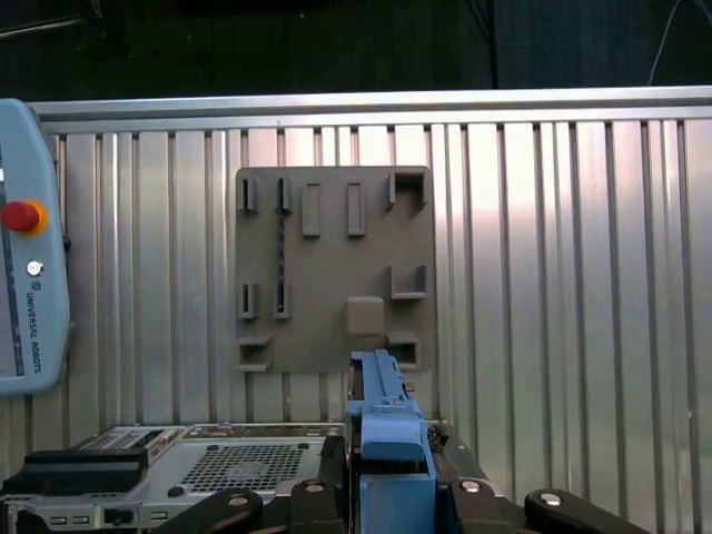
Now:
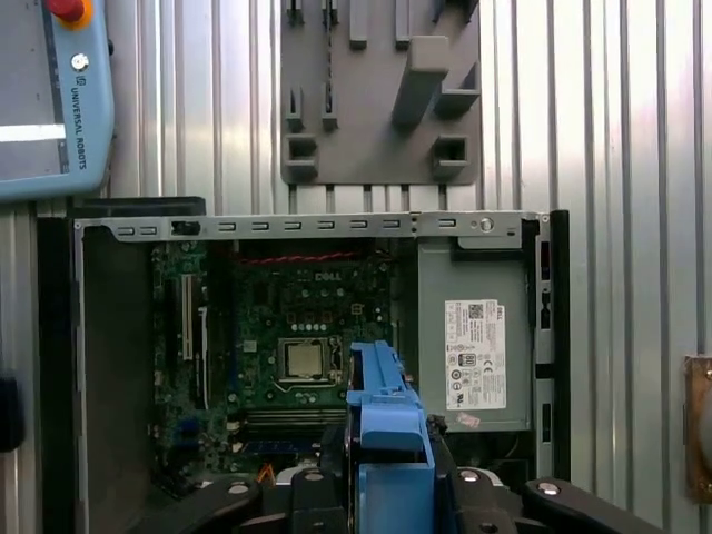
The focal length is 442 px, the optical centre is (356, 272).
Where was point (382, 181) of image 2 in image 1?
[337, 371]
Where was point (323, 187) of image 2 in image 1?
[279, 375]
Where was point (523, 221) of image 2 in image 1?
hidden
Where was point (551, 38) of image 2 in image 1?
[505, 222]
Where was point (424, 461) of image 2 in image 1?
on the gripper
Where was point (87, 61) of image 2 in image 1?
[42, 267]
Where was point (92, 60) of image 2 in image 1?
[48, 266]
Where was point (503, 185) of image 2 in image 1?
[458, 370]
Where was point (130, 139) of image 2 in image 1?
[88, 327]
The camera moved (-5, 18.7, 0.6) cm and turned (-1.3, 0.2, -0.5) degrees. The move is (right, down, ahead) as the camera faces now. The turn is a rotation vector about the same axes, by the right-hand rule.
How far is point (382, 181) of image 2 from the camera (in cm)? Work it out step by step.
In image 1: (337, 371)
Lens distortion: small
With the camera's turn undone = (337, 371) rotated by (1.3, -0.2, 0.5) degrees = (335, 360)
Parallax in y = 360 - 181 = 179 px
Pixels from centre = 360 - 272 = 88 px
Depth = (focal length * move down - pixels from centre * move ahead) / parallax = (442 * 18.7 - 88 * 0.6) / 179 = (8265.4 - 52.8) / 179 = 8212.6 / 179 = 45.9 cm
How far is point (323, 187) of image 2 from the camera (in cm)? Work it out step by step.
In image 1: (279, 375)
Lens distortion: small
With the camera's turn undone = (279, 375) rotated by (1.3, -0.2, 0.5) degrees = (277, 364)
Parallax in y = 364 - 187 = 177 px
Pixels from centre = 364 - 272 = 92 px
Depth = (focal length * move down - pixels from centre * move ahead) / parallax = (442 * 18.7 - 92 * 0.6) / 177 = (8265.4 - 55.2) / 177 = 8210.2 / 177 = 46.4 cm
